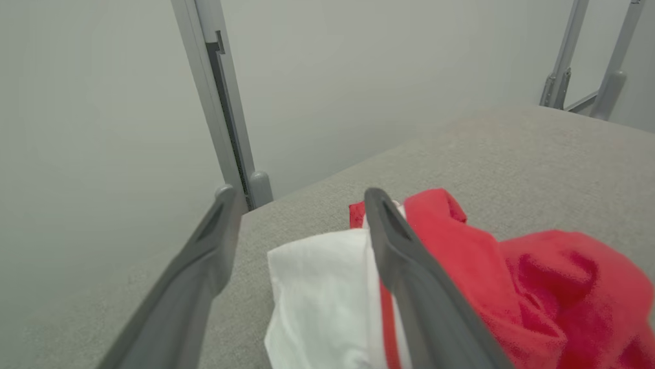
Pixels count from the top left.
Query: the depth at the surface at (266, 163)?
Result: 591 millimeters
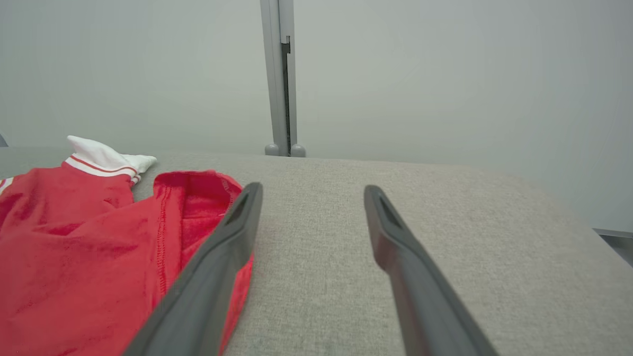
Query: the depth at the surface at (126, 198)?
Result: 270 millimeters
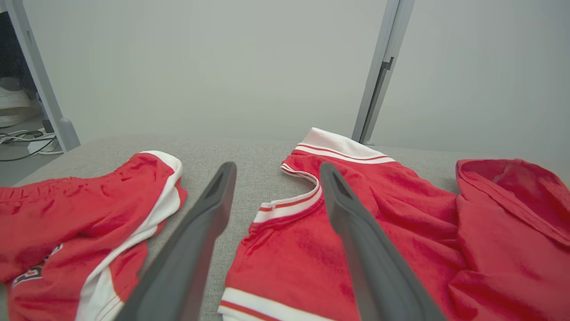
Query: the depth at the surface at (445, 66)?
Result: 591 millimeters
